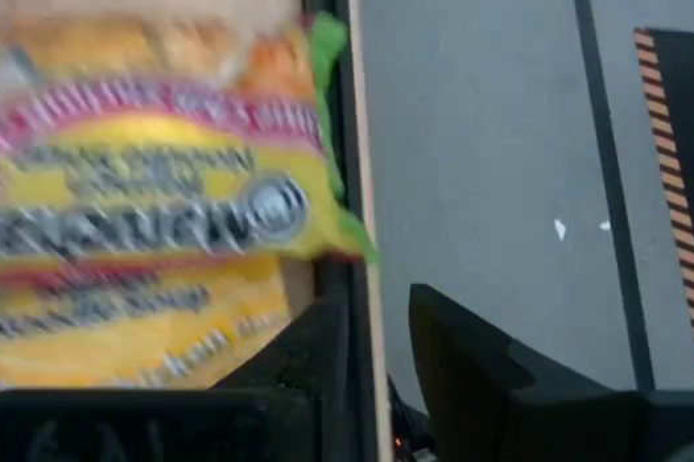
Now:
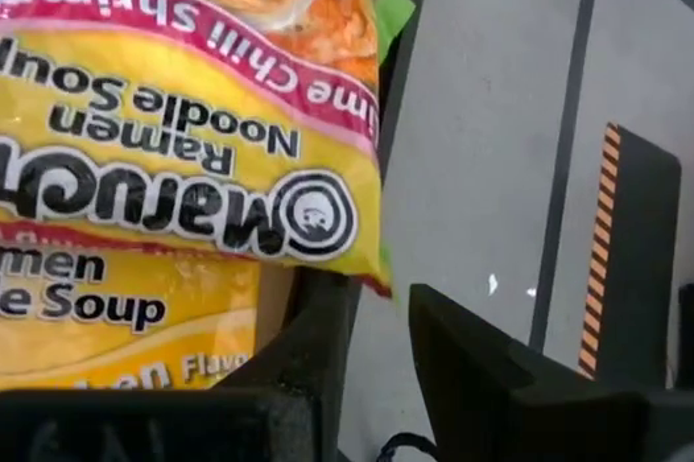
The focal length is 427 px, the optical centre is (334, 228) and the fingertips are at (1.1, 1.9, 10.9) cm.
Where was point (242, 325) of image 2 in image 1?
[272, 291]
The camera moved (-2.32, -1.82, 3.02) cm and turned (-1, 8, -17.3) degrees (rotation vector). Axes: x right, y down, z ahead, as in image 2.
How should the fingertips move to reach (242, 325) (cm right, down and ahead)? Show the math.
Match in image 1: (272, 291)
Lens distortion: small
With the camera's turn undone = (272, 291) rotated by (1, -8, 17.3) degrees = (195, 254)
Shift in y = 254 - 325 = -71 px
Pixels from centre = 254 - 228 = 26 px
Depth = (focal length * move down - pixels from centre * move ahead) / shift = (427 * (-1.82) - 26 * 3.02) / (-71) = (-777.14 - 78.52) / (-71) = -855.66 / (-71) = 12.1 cm
Right of the camera = (x - centre x) * depth / focal length = (242 - 334) * 12.1 / 427 = -2.6 cm
Down from the camera = (y - centre y) * depth / focal length = (325 - 228) * 12.1 / 427 = 2.7 cm
Offset = (right, down, depth) - fingertips = (-2.6, 2.7, 12.1) - (1.1, 1.9, 10.9) = (-3.7, 0.8, 1.2) cm
Between the fingers? maybe
